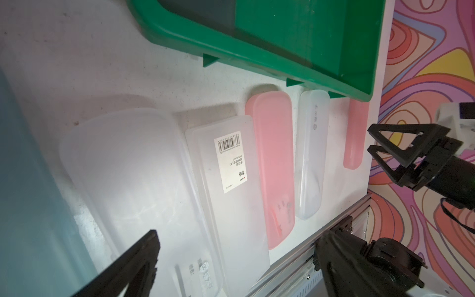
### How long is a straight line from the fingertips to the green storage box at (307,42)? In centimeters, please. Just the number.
28.0

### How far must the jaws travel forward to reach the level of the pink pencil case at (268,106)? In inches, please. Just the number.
5.6

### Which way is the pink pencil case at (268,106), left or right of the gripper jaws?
right

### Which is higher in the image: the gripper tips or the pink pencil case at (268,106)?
the pink pencil case at (268,106)

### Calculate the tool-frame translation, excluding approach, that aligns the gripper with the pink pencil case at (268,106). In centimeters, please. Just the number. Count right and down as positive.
3.7, -3.5

